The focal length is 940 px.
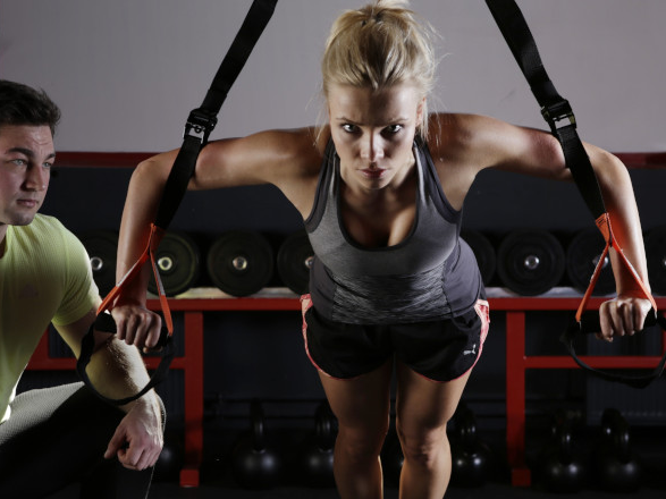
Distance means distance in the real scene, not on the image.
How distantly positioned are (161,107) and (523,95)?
66.7 inches

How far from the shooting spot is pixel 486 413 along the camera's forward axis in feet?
13.9

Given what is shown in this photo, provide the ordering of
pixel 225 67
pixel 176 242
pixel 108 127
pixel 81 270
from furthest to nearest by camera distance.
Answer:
pixel 108 127
pixel 176 242
pixel 81 270
pixel 225 67

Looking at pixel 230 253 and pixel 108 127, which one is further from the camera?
pixel 108 127

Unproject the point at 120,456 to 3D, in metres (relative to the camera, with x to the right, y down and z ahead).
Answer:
(-0.46, 0.45, 2.04)

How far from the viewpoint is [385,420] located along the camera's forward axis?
7.11 ft

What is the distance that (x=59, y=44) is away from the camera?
4346 millimetres

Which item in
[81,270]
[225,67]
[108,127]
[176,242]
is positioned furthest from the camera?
[108,127]

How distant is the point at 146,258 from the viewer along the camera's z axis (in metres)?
1.70

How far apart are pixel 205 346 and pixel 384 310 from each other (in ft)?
7.39

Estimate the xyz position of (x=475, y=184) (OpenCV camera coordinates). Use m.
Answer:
(0.59, -0.27, 3.87)

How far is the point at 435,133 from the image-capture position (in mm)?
1846

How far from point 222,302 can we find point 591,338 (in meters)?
1.48

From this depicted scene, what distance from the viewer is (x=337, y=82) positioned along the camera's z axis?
1.64 metres

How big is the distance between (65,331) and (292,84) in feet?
7.88

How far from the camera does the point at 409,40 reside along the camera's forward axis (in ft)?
5.48

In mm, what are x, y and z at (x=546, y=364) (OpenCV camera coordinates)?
(815, 440, 3609)

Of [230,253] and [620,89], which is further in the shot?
[620,89]

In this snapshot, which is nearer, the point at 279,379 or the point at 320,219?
the point at 320,219

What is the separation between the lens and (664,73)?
443 cm

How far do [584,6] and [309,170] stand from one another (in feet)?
9.86

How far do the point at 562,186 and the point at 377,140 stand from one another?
2439 millimetres

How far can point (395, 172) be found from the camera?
1.74 m
